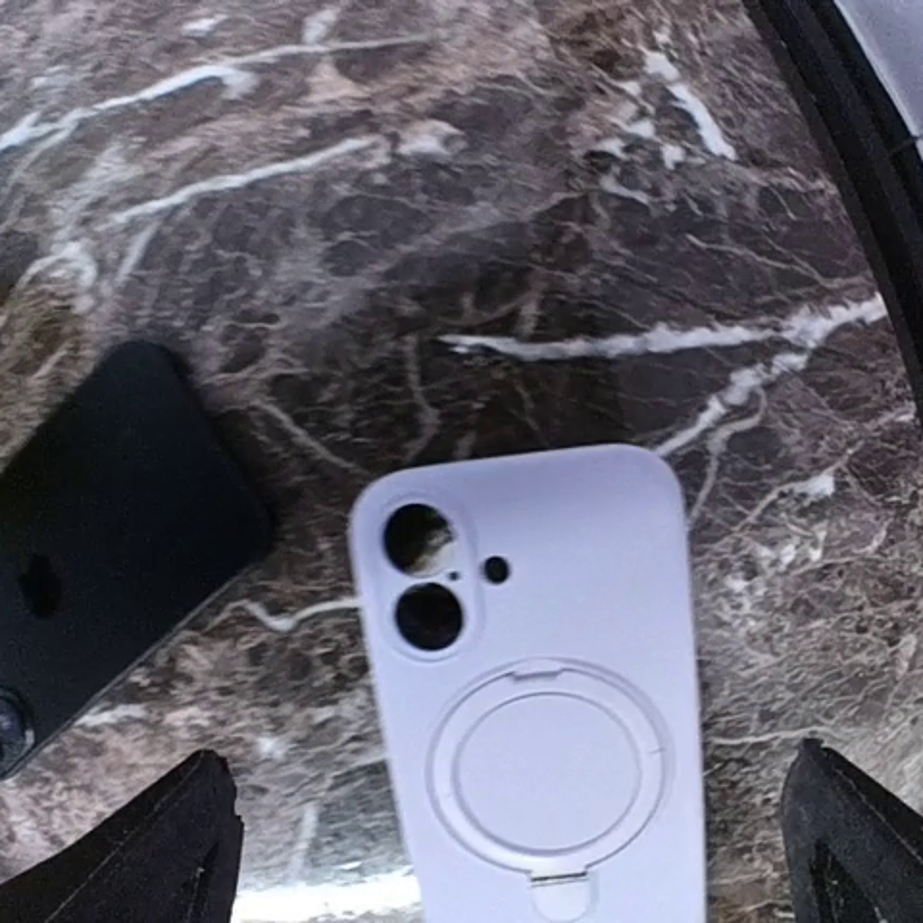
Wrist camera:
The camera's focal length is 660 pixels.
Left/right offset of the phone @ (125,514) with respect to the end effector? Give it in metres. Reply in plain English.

The left-right offset of the phone @ (125,514) with respect to the end effector is 0.103 m left.

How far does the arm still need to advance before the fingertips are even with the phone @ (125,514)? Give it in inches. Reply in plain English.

The fingertips would draw level with the phone @ (125,514) after a forward move of 2.8 in.

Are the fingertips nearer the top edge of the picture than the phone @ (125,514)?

No.

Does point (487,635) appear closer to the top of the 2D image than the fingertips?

Yes.

